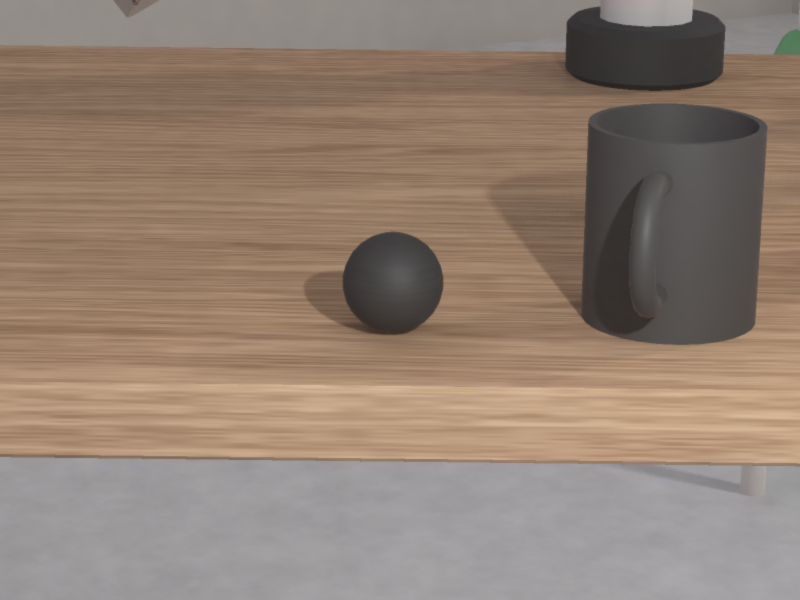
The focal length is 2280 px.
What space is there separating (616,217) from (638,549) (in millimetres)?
1584

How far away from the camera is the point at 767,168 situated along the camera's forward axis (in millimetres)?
1159

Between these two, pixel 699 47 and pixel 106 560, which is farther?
pixel 106 560

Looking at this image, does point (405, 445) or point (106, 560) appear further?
point (106, 560)

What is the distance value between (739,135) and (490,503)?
1656 millimetres

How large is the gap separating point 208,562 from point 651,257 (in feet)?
5.236

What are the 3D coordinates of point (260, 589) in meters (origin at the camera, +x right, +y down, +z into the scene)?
(-0.142, 0.295, 2.327)

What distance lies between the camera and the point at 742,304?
2.951 ft

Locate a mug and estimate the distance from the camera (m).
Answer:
(673, 222), 0.877 m

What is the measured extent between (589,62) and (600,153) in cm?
45.8

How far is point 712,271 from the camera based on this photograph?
2.905ft

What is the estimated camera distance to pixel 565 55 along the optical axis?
4.502ft

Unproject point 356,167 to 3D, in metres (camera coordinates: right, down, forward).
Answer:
(-0.022, -0.067, 1.151)

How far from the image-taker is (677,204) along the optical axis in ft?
2.870

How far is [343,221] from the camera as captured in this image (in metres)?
1.056

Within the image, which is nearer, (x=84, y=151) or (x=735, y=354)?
(x=735, y=354)

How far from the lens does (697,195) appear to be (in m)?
0.874

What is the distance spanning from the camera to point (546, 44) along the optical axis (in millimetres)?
5035
